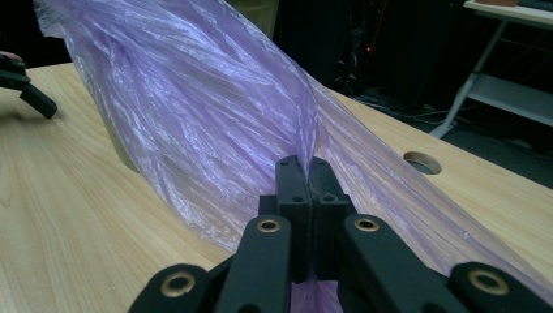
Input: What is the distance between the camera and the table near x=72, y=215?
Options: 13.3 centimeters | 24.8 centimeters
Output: 24.8 centimeters
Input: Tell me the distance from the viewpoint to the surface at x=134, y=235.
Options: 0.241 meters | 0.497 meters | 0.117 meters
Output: 0.241 meters
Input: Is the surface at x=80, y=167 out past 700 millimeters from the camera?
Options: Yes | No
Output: No
